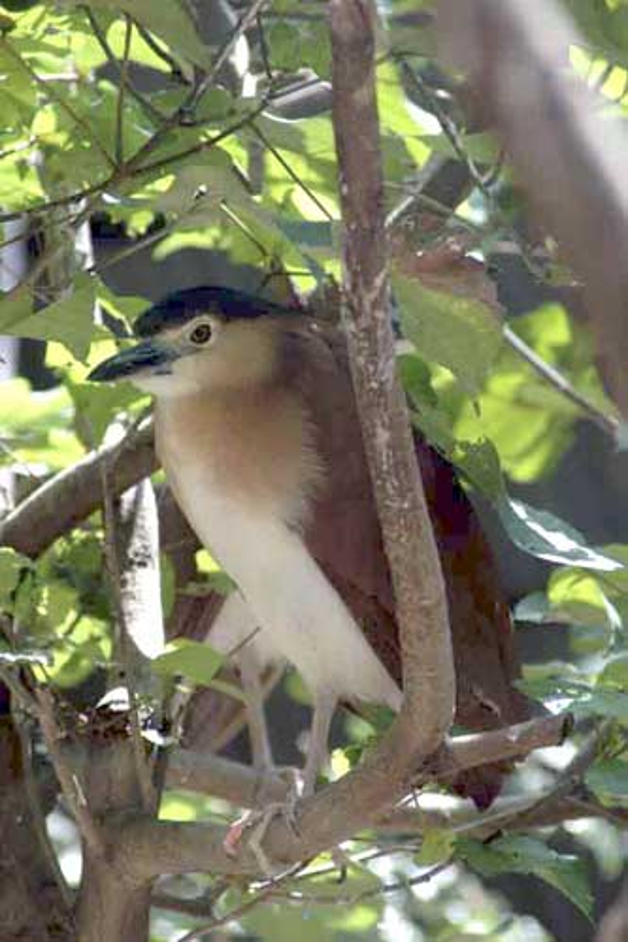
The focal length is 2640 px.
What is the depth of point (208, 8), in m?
2.160
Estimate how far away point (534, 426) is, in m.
2.318
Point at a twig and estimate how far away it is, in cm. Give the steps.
Location: (125, 637)
Opposite edges: (102, 460), (148, 807)
Span in the image = √((148 − 102)² + (807 − 460)²) = 350 px
Actual span ≈ 24.9 cm
Depth = focal length × actual span ÷ span in the image = 2640 × 24.9 ÷ 350 = 187.8 cm
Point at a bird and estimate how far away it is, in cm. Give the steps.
Location: (308, 515)
Opposite edges: (168, 296), (489, 801)
Span in the image = √((489 − 168)² + (801 − 296)²) = 598 px
Actual span ≈ 47.9 cm
Depth = focal length × actual span ÷ span in the image = 2640 × 47.9 ÷ 598 = 211.5 cm
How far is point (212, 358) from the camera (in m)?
2.196
